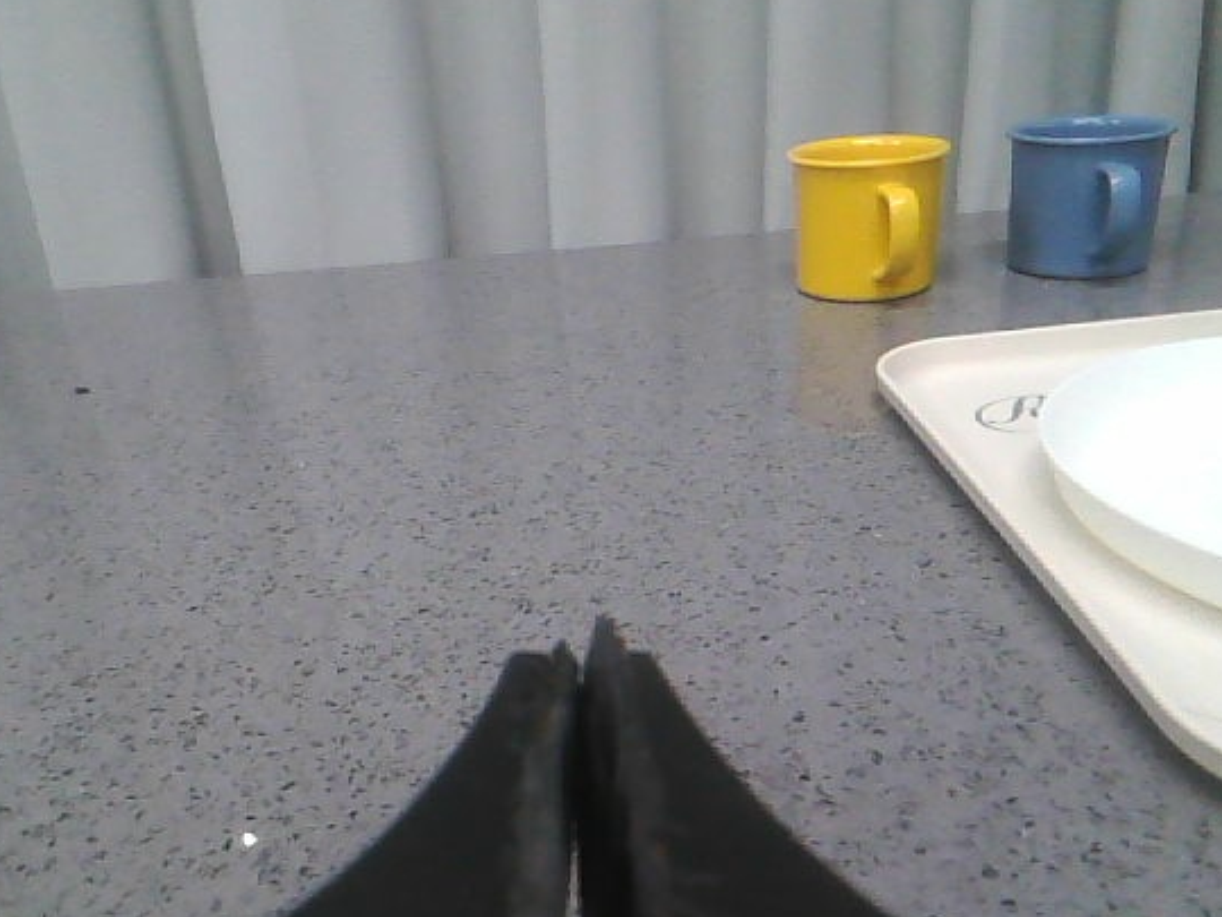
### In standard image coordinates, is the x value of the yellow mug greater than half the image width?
yes

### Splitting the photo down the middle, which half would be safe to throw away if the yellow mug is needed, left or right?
left

